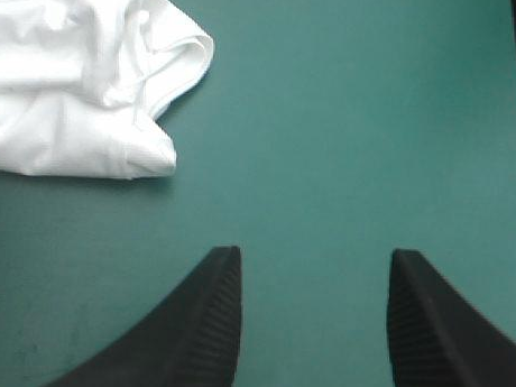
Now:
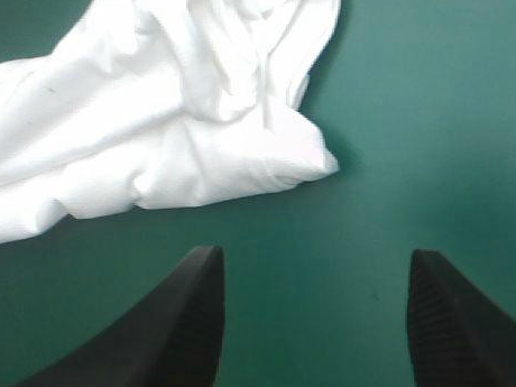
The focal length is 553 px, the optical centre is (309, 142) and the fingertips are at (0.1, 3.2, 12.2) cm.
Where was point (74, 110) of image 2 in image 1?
out of view
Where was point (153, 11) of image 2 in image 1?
[95, 8]
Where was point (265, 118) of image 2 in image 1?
[134, 117]
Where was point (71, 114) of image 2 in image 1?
out of view
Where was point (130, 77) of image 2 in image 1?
[35, 48]
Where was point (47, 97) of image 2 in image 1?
out of view
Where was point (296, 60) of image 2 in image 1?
[165, 90]
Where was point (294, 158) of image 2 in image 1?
[152, 150]
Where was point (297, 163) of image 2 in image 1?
[154, 154]
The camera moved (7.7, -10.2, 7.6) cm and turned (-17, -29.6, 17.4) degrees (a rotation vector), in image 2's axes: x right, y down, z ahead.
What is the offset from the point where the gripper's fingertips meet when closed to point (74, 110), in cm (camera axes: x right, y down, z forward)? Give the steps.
Match in image 1: out of view, so can't triangulate
Depth ≈ 32.7 cm
Right of the camera = (x - centre x) · depth / focal length = (74 - 309) · 32.7 / 553 = -13.9 cm
Down from the camera = (y - centre y) · depth / focal length = (110 - 142) · 32.7 / 553 = -1.9 cm
From the fingertips = (right, down, depth) - fingertips = (-13.9, -1.9, 32.7) - (0.1, 3.2, 12.2) = (-14.0, -5.1, 20.5) cm
Between the fingers? no
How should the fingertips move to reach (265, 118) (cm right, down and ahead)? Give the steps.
Match in image 1: (134, 117)
Lens distortion: small
Without the rotation = (134, 117) rotated by (17, 29.6, -17.4) degrees = (398, -41)
Shift in y = -41 - 118 = -159 px
Pixels from centre = -41 - 142 = -183 px
Depth = (focal length · move down - pixels from centre · move ahead) / shift = (553 · (-10.2) - (-183) · 7.6) / (-159) = (-5640.6 - (-1390.8)) / (-159) = -4249.8 / (-159) = 26.7 cm
Right of the camera = (x - centre x) · depth / focal length = (265 - 309) · 26.7 / 553 = -2.1 cm
Down from the camera = (y - centre y) · depth / focal length = (118 - 142) · 26.7 / 553 = -1.2 cm
From the fingertips = (right, down, depth) - fingertips = (-2.1, -1.2, 26.7) - (0.1, 3.2, 12.2) = (-2.2, -4.4, 14.5) cm
Between the fingers? no
